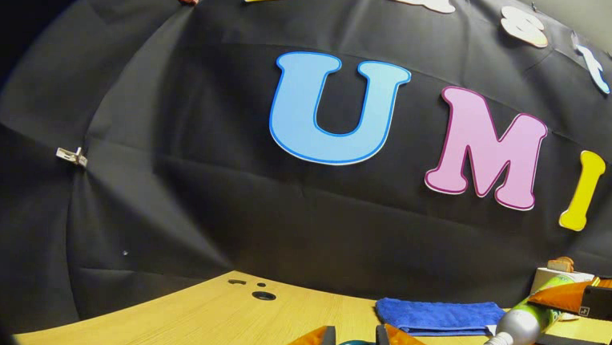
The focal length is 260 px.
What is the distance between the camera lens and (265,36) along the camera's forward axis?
625 millimetres

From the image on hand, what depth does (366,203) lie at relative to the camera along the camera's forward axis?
22.29 inches

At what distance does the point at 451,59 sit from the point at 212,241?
86.7 cm

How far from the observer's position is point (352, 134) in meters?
0.57

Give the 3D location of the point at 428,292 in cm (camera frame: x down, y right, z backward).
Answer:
(34.3, 30.2, -52.1)

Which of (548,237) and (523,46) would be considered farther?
(523,46)

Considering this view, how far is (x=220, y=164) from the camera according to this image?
607 millimetres

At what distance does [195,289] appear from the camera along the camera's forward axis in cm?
43.7

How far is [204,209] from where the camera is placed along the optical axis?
0.61 metres

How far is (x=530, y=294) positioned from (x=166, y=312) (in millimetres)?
934

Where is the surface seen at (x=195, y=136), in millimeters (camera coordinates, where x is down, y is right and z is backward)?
(-111, -288, -615)

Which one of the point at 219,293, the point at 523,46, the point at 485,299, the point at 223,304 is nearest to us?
the point at 223,304

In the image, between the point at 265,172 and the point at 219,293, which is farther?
the point at 265,172

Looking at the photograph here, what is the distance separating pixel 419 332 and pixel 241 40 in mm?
908

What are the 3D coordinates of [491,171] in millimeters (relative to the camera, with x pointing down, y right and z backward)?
(-20, 462, -518)

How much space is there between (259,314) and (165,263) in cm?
36.4

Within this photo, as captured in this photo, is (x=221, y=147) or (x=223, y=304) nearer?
(x=223, y=304)

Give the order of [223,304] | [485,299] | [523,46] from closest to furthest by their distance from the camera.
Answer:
[223,304] < [485,299] < [523,46]

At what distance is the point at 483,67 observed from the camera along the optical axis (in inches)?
22.17

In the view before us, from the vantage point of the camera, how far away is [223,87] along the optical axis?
24.41 inches

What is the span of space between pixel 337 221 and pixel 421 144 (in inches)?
11.50

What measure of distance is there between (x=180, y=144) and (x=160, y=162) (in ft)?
0.26

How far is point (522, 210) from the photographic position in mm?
490
